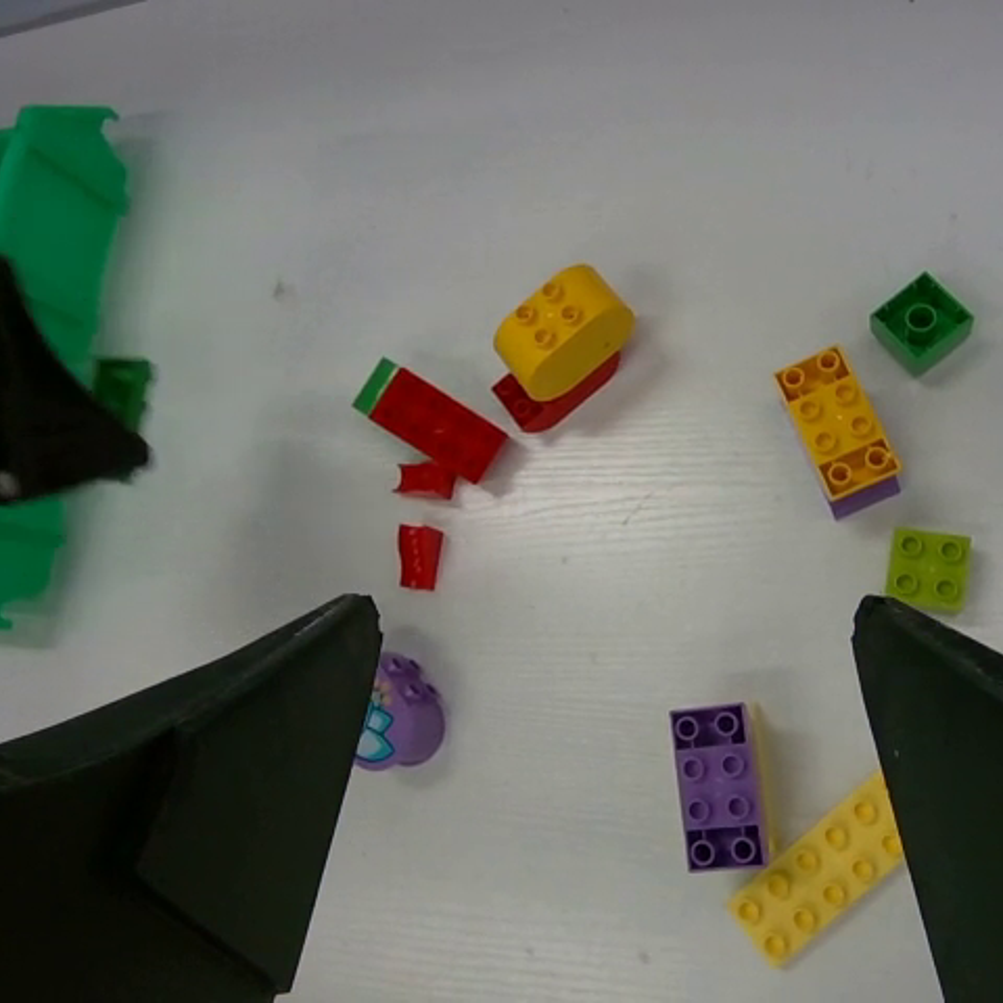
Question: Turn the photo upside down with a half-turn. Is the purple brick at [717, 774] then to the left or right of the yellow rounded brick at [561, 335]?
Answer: left

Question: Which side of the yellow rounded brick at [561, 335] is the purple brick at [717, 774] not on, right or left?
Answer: left

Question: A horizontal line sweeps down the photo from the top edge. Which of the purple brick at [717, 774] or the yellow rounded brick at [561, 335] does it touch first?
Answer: the yellow rounded brick

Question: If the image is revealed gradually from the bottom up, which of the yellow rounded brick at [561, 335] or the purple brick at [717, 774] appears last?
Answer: the yellow rounded brick

